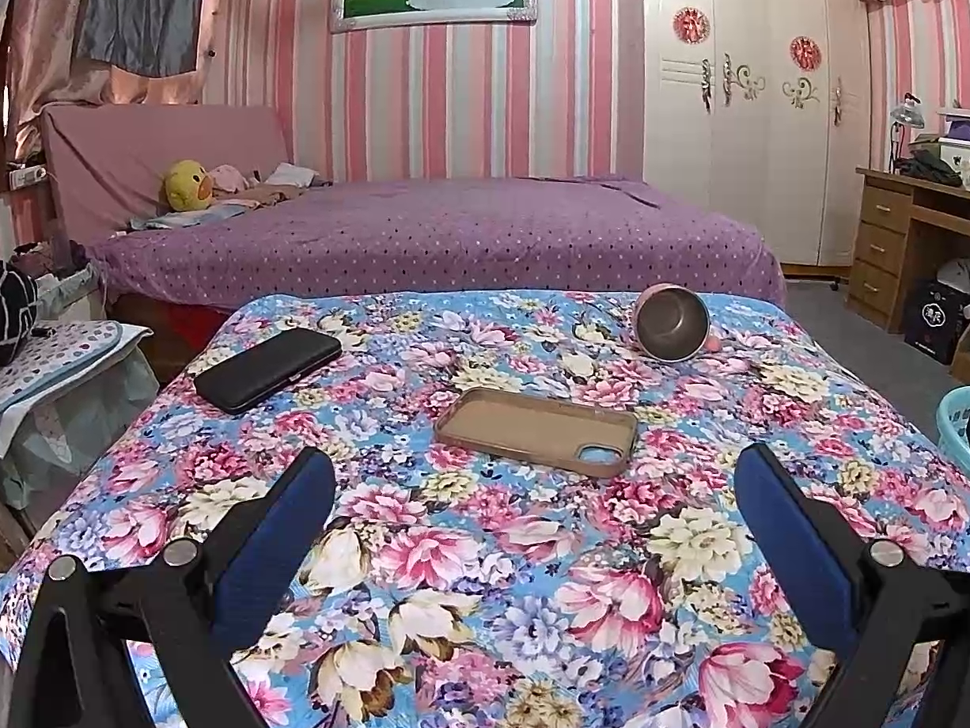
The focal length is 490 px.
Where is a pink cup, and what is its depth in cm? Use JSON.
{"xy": [672, 324], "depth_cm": 48.7}
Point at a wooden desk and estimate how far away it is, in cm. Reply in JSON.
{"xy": [928, 255], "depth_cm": 169.6}
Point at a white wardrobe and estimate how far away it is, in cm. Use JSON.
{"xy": [754, 112], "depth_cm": 235.7}
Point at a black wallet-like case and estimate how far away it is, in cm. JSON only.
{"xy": [267, 369], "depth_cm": 41.8}
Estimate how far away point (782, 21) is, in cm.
218.0
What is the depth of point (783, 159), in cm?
244.5
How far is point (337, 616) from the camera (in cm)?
20.1
